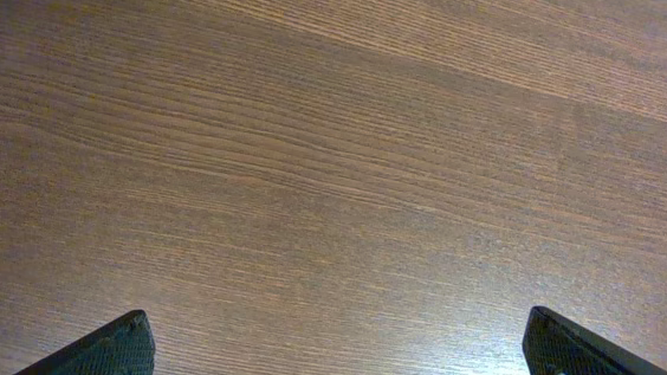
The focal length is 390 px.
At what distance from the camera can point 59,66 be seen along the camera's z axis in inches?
9.59

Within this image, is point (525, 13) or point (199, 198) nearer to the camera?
point (199, 198)

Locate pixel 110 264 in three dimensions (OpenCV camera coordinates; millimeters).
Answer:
(-143, 49, 246)

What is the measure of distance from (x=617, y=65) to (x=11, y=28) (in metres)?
0.416

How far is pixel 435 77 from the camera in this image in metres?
0.268

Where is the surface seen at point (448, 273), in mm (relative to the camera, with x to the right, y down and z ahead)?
(82, 61, 269)

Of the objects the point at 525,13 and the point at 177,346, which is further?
the point at 525,13

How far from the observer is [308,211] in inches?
10.20

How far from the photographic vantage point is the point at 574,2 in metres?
0.280

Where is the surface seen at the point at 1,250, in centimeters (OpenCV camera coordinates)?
(-20.6, 3.9, 24.0)

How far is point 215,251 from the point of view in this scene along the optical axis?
25.3 cm

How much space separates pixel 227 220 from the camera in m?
0.254

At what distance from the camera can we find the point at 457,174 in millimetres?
270

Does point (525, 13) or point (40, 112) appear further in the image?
point (525, 13)

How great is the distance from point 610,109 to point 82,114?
37.0cm

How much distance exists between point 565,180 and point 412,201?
11.9cm

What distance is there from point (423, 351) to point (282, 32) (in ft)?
0.788

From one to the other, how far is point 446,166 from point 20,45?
0.934 ft

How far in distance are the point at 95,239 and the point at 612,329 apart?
1.223 feet

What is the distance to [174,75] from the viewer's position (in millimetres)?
251

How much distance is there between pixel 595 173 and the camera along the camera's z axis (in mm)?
281
